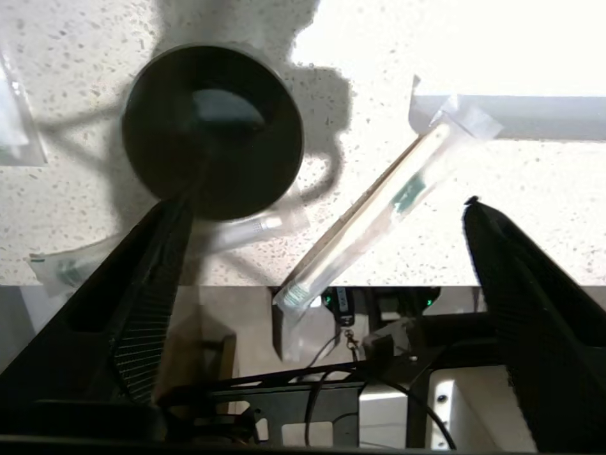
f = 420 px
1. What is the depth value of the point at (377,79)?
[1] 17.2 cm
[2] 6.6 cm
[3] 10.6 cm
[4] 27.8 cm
4
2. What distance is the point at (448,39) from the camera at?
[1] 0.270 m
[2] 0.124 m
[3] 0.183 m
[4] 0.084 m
1
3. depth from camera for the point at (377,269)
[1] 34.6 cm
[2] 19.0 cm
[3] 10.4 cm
1
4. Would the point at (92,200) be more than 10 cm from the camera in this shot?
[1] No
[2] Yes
2
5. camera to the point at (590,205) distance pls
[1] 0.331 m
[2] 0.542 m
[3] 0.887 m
1
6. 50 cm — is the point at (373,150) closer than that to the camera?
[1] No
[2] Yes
2
